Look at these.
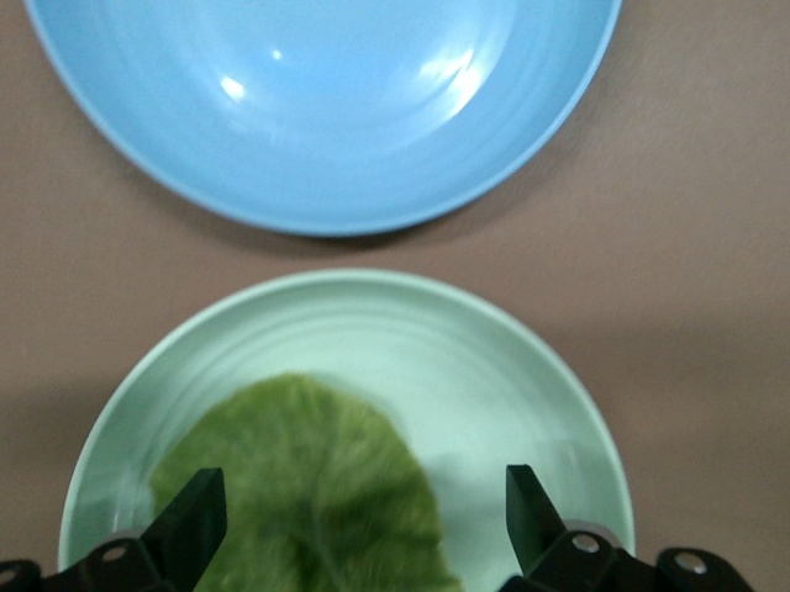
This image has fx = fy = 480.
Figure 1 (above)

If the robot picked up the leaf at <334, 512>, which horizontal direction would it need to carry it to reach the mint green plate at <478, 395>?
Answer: right
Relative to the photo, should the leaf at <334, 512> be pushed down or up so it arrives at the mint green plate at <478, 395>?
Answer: up
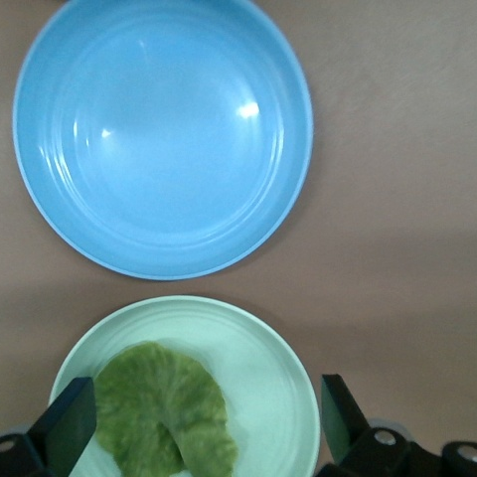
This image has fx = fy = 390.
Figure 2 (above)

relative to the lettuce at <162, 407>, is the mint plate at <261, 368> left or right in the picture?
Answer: right
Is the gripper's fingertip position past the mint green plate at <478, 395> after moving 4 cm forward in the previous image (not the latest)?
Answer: yes
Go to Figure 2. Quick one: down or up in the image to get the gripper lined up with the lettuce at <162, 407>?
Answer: down
